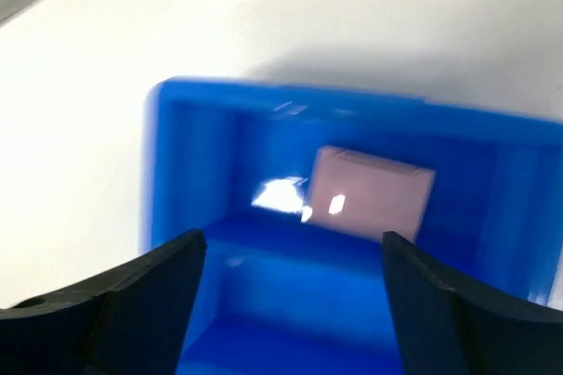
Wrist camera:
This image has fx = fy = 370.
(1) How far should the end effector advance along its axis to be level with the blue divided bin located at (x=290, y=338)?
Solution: I'd say 1.0 cm.
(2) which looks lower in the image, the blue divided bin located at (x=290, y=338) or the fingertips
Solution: In the image, the blue divided bin located at (x=290, y=338) appears lower than the fingertips.
